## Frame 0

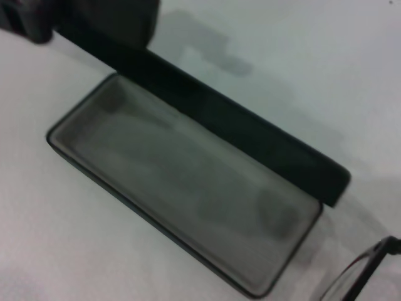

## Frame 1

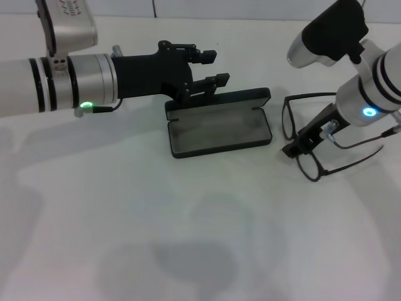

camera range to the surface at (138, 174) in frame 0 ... 0.23 meters
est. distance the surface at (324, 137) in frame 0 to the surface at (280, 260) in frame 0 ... 0.08 meters
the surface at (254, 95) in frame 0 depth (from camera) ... 0.25 meters
